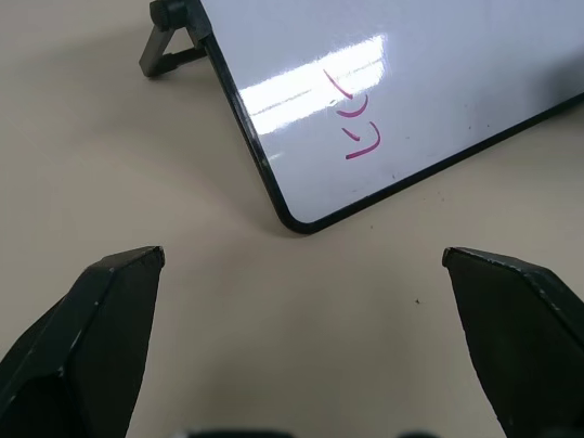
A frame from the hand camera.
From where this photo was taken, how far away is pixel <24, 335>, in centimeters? About 6 cm.
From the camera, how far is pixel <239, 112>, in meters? 0.16 m.
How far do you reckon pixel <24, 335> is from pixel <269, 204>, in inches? About 5 in apart.
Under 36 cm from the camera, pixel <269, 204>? yes
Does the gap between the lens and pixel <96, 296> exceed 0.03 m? yes
